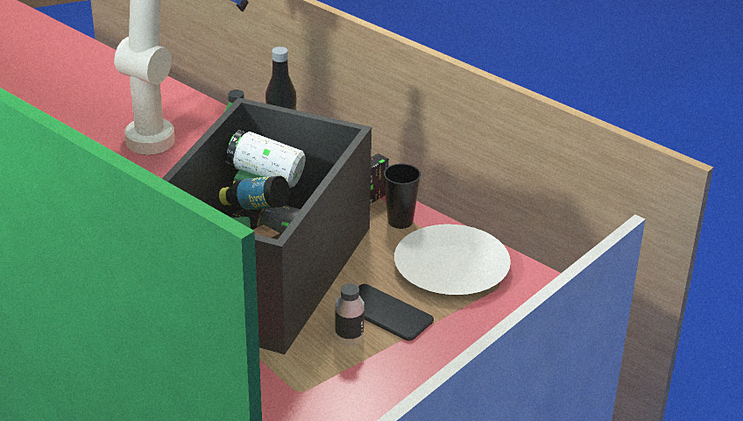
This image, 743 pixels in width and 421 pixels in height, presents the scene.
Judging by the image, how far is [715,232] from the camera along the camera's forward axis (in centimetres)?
378.5

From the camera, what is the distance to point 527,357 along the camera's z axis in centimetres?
205.9

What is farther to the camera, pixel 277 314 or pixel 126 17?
pixel 126 17

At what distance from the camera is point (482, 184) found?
2865 mm

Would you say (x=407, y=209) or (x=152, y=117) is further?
(x=152, y=117)

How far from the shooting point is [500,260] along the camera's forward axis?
93.54 inches

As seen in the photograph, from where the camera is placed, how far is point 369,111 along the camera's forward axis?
3008 millimetres

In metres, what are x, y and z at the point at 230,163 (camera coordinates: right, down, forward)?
(-0.247, -0.082, 2.347)

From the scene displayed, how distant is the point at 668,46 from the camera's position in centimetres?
469.5

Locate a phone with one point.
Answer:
[393,313]

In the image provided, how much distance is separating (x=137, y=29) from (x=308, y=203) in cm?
61.3

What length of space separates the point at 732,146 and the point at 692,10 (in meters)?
0.928

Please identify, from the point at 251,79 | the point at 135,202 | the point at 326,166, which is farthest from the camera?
the point at 251,79

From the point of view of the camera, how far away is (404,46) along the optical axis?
111.93 inches

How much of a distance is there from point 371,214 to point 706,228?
1.606m

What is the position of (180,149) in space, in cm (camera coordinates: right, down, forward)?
(-38.4, -12.2, 268.2)

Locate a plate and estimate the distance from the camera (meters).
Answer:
(452,259), 2.395 meters

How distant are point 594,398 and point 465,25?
8.634ft

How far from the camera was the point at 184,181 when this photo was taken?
2255mm
